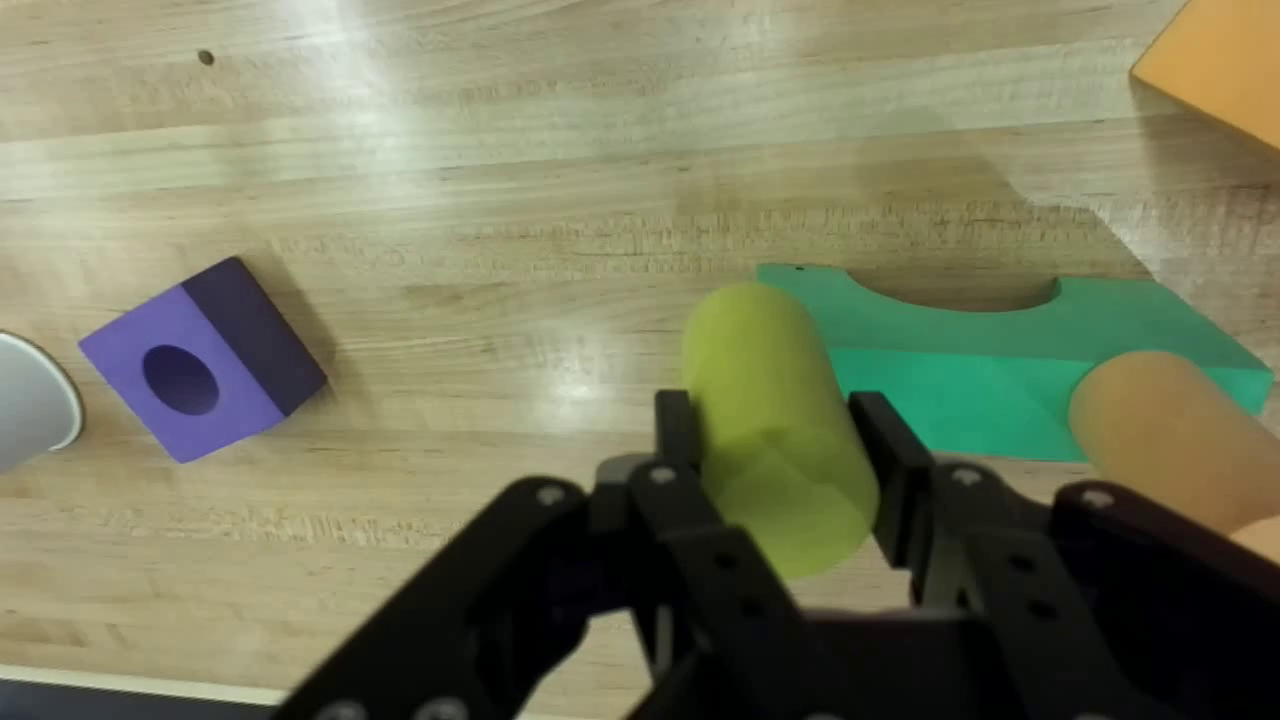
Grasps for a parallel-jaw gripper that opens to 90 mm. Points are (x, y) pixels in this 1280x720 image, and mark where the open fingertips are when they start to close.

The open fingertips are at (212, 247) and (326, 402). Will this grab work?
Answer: Yes

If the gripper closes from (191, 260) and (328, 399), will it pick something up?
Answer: Yes

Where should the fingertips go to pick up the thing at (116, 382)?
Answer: [[191, 260], [304, 413]]

